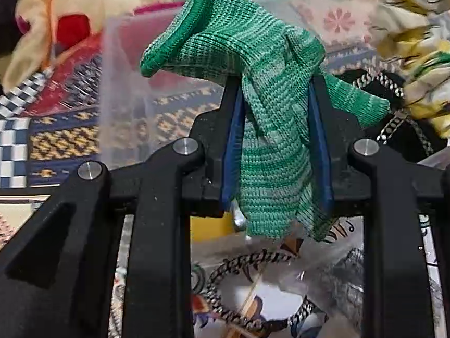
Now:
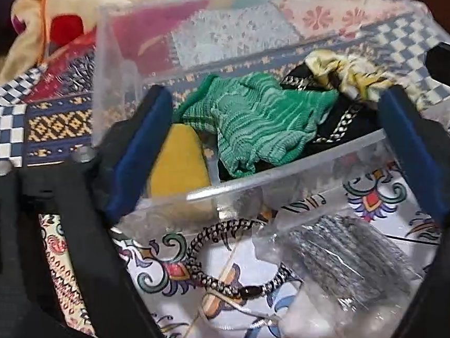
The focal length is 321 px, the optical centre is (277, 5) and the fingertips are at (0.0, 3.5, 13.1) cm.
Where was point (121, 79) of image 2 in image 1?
[129, 91]
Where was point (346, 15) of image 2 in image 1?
[367, 18]
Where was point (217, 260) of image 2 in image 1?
[239, 293]
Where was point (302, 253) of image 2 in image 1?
[330, 287]
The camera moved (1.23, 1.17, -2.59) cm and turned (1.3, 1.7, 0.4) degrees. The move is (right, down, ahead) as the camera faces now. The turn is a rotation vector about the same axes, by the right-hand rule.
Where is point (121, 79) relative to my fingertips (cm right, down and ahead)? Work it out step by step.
Same point in image 1: (129, 91)
Lens distortion: too large to triangulate
Depth ≈ 22.3 cm
Right of the camera ≈ -12.1 cm
Down from the camera ≈ 5.7 cm
Offset = (right, down, depth) - fingertips = (-12.1, 5.7, 22.3) - (0.0, 3.5, 13.1) = (-12.1, 2.2, 9.2) cm
Between the fingers? no
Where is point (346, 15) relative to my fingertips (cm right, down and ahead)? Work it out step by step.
Same point in image 1: (367, 18)
Lens distortion: too large to triangulate
Depth ≈ 32.8 cm
Right of the camera = (x - centre x) · depth / focal length = (346 - 277) · 32.8 / 321 = 7.1 cm
Down from the camera = (y - centre y) · depth / focal length = (15 - 5) · 32.8 / 321 = 1.0 cm
Offset = (right, down, depth) - fingertips = (7.1, 1.0, 32.8) - (0.0, 3.5, 13.1) = (7.1, -2.5, 19.7) cm
Between the fingers? no
